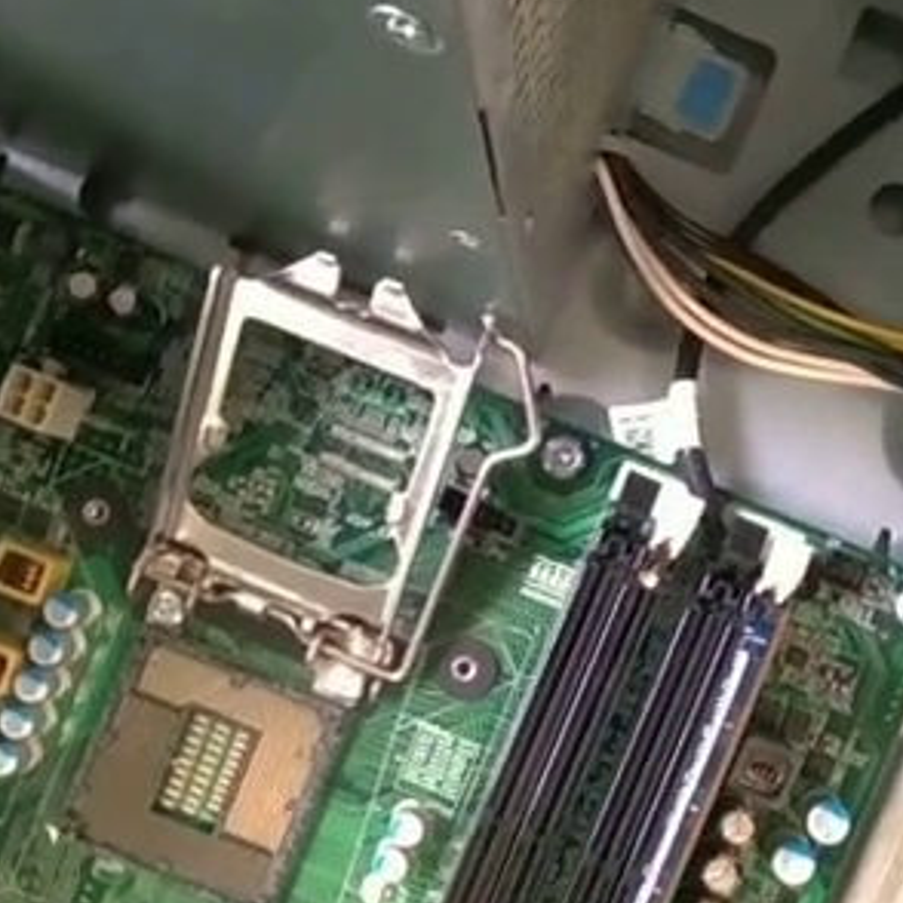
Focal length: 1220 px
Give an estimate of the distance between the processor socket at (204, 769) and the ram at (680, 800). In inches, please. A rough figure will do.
About 4 inches
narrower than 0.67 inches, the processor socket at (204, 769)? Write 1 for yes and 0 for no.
0
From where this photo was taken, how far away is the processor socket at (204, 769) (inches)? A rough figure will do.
About 9 inches
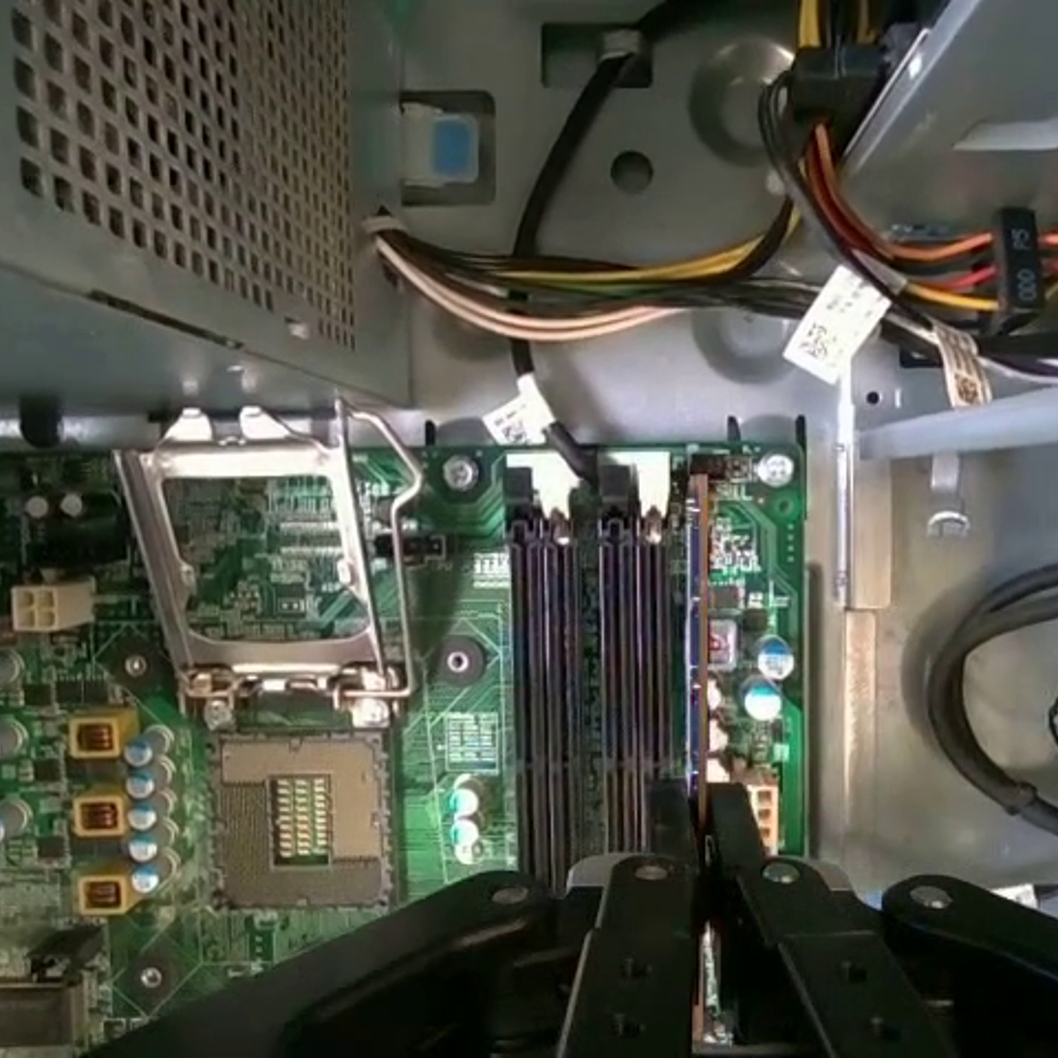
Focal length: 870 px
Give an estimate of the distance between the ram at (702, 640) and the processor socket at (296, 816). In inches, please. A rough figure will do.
About 4 inches
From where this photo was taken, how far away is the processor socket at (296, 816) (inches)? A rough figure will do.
About 8 inches
